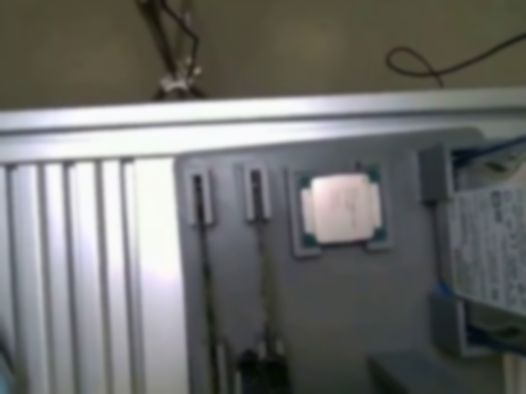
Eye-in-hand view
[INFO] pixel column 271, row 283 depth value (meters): 0.302
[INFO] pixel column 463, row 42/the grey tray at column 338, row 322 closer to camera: grey tray at column 338, row 322
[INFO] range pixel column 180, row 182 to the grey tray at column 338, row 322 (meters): 0.140
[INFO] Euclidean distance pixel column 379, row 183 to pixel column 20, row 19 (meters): 1.158
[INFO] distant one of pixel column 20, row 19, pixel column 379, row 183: pixel column 20, row 19
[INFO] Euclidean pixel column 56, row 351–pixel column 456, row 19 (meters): 1.263
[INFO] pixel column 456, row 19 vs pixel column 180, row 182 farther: pixel column 456, row 19
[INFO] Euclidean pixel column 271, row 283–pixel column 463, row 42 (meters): 1.151
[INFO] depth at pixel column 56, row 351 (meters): 0.294
